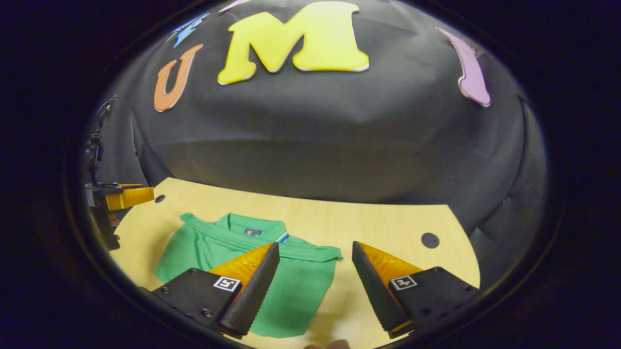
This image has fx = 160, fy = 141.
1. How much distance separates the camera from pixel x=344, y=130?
around 11.5in
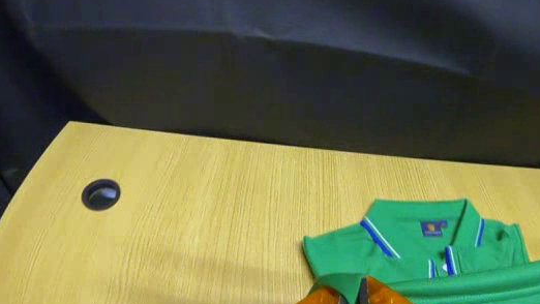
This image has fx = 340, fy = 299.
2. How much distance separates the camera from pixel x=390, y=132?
around 17.7in
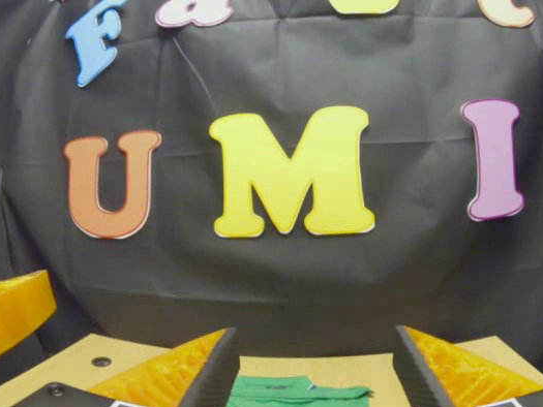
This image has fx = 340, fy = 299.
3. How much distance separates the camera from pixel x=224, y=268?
around 29.2in
